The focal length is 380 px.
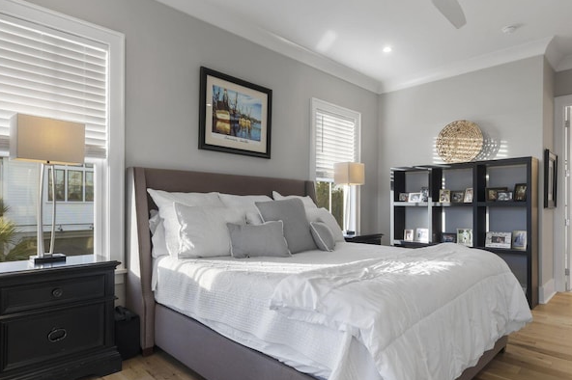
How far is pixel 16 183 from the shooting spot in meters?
2.49

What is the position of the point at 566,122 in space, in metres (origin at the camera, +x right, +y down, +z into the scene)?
(3.35, -0.80, 4.55)

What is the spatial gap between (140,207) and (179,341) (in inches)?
39.8

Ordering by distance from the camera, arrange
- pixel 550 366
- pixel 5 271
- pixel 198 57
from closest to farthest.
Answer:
pixel 5 271, pixel 550 366, pixel 198 57

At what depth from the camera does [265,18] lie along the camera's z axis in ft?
11.8

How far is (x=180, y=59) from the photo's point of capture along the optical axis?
3229mm

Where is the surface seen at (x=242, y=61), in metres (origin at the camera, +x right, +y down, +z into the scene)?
(-0.43, -1.27, 3.72)

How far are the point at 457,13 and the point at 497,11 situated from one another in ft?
4.48

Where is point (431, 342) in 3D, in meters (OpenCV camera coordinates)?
(0.61, 0.64, 1.56)

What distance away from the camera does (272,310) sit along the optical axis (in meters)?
1.64

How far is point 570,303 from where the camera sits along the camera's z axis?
162 inches

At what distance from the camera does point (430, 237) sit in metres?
4.66

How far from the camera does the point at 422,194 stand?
15.9 ft

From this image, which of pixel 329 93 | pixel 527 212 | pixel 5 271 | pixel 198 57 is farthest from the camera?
pixel 329 93

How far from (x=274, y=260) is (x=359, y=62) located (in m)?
3.14

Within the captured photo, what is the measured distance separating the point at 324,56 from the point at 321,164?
4.21 feet

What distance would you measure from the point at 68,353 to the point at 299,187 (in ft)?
8.67

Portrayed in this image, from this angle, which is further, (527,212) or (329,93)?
(329,93)

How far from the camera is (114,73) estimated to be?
2831mm

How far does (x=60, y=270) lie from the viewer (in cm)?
214

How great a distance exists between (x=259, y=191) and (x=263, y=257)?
45.1 inches

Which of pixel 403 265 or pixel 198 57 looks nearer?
pixel 403 265

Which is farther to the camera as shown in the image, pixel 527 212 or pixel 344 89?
pixel 344 89
